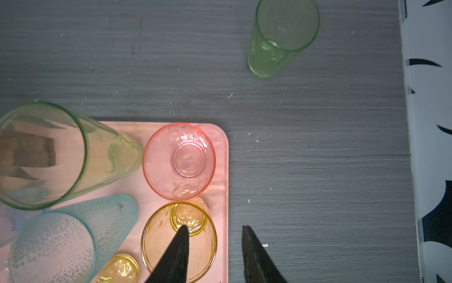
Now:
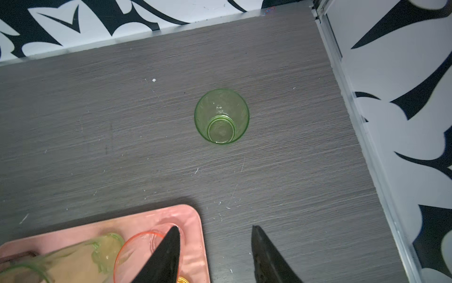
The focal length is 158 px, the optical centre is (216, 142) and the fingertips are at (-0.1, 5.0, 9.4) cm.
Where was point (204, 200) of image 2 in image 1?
[233, 127]
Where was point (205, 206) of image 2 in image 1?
[234, 133]
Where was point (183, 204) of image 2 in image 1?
[213, 125]
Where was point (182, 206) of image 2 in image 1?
[211, 127]
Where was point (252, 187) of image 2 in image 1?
[285, 125]
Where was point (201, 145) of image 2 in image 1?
[239, 69]
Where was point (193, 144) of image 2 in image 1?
[231, 66]
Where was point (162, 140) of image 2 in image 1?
[198, 54]
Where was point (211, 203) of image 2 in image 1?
[240, 132]
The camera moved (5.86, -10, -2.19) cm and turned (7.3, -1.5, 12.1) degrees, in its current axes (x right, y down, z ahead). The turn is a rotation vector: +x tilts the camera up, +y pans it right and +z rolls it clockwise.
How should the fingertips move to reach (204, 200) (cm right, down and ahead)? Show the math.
Same point in image 1: (233, 127)
Lens distortion: small, but non-square pixels can throw off triangulation
Depth by eye ≈ 30.3 cm
Right of the camera ≈ -2.4 cm
Down from the camera ≈ 10.3 cm
Offset = (right, down, depth) - fingertips = (-2.4, 10.3, 30.3) - (-0.1, 5.0, 9.4) = (-2.3, 5.3, 20.9) cm
Between the fingers? no
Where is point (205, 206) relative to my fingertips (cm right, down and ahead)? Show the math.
Same point in image 1: (234, 133)
Lens distortion: small, but non-square pixels can throw off triangulation
Depth by eye ≈ 30.1 cm
Right of the camera ≈ -2.0 cm
Down from the camera ≈ 11.4 cm
Offset = (right, down, depth) - fingertips = (-2.0, 11.4, 30.1) - (-0.1, 5.0, 9.4) = (-1.9, 6.4, 20.7) cm
Between the fingers? no
